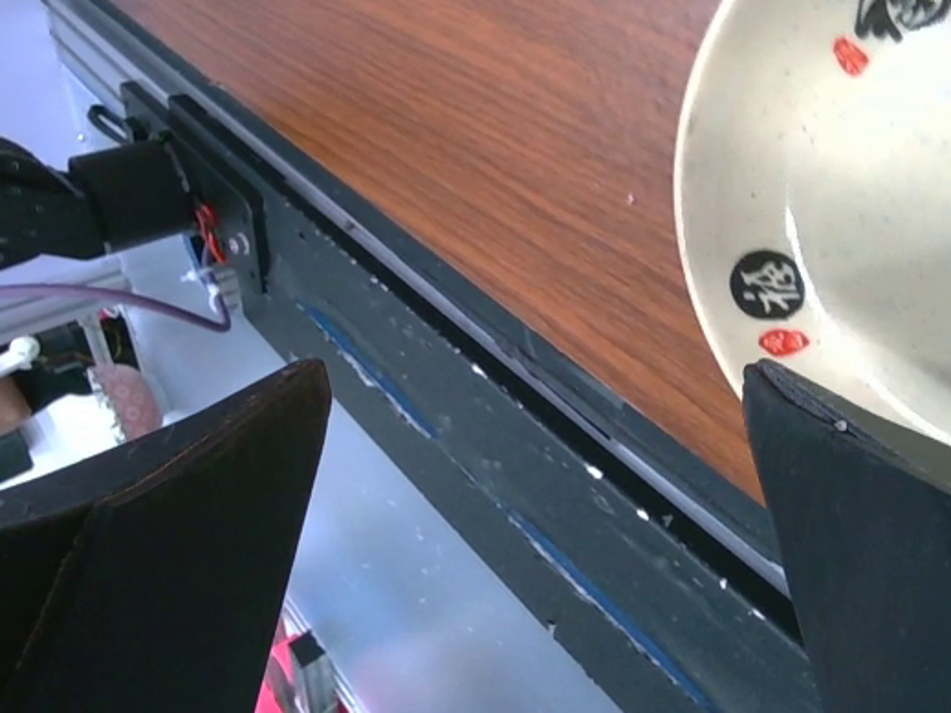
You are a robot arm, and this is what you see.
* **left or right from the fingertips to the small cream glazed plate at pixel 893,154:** right
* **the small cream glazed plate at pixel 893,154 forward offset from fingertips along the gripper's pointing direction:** 31 millimeters
